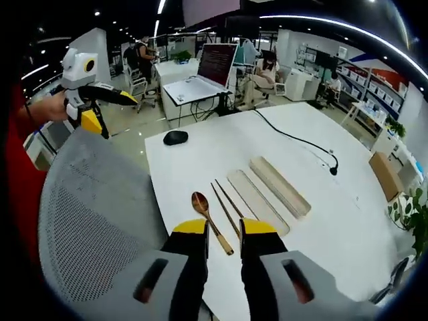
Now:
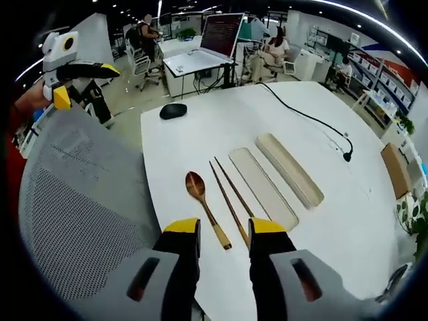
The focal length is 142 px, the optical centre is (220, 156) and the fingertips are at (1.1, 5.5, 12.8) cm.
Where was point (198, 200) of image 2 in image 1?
[203, 215]
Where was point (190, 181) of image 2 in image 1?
[196, 200]
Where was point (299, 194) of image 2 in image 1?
[289, 207]
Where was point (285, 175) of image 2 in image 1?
[275, 191]
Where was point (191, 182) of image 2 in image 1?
[196, 200]
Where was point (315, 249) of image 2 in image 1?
[306, 252]
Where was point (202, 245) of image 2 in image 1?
[210, 249]
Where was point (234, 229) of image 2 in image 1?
[235, 238]
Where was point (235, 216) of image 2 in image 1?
[235, 228]
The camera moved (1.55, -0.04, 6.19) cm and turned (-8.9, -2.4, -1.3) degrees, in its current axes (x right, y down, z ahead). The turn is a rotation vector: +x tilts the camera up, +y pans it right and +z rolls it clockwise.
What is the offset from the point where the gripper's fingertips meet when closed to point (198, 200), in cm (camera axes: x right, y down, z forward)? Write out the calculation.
Match in image 1: (203, 215)
Lens distortion: too large to triangulate
Depth by eye ≈ 29.2 cm
Right of the camera ≈ -4.7 cm
Down from the camera ≈ 9.5 cm
From the fingertips = (right, down, depth) - fingertips = (-4.7, 9.5, 29.2) - (1.1, 5.5, 12.8) = (-5.8, 4.0, 16.4) cm
Between the fingers? no
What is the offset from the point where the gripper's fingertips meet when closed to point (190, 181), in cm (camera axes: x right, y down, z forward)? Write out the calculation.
Match in image 1: (196, 200)
Lens distortion: too large to triangulate
Depth by eye ≈ 30.1 cm
Right of the camera ≈ -6.5 cm
Down from the camera ≈ 5.4 cm
From the fingertips = (right, down, depth) - fingertips = (-6.5, 5.4, 30.1) - (1.1, 5.5, 12.8) = (-7.6, -0.1, 17.3) cm
Between the fingers? no
